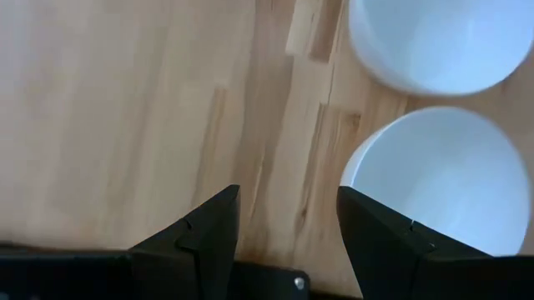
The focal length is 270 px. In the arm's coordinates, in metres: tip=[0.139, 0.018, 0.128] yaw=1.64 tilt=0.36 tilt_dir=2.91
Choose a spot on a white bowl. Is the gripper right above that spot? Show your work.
White bowl: pixel (438, 167)
Going straight down, the gripper lands at: (262, 171)
Gap right in the picture: about 0.159 m
Gap up in the picture: about 0.004 m
Picture right, in the arm's axes = (cos(yaw), sin(yaw)) = (cos(1.64), sin(1.64)) = (-0.069, 0.998)
Picture up, in the arm's axes = (-sin(yaw), cos(yaw)) = (-0.998, -0.069)
Move = gap right * picture right + gap up * picture up = 0.159 * (-0.069, 0.998) + 0.004 * (-0.998, -0.069) = (-0.015, 0.158) m
Target = tip + move = (0.139, 0.018) + (-0.015, 0.158) = (0.124, 0.176) m
Length of the move = sqrt((-0.015)^2 + 0.158^2) = 0.159 m
Lined up (within 0.02 m)? 0.159 >= 0.02, so no
